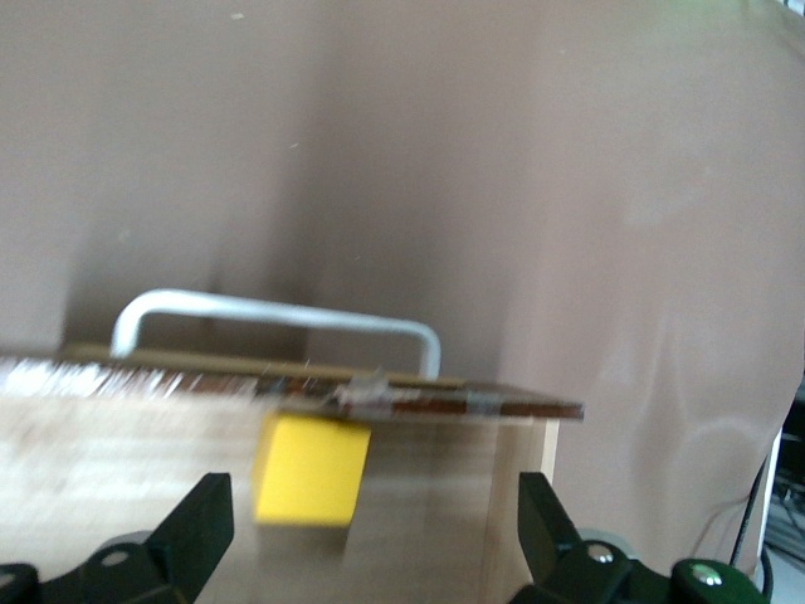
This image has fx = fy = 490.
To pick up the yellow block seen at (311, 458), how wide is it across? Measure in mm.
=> I'd estimate 56 millimetres.
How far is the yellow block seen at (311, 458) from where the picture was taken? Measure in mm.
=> About 247 millimetres from the camera.
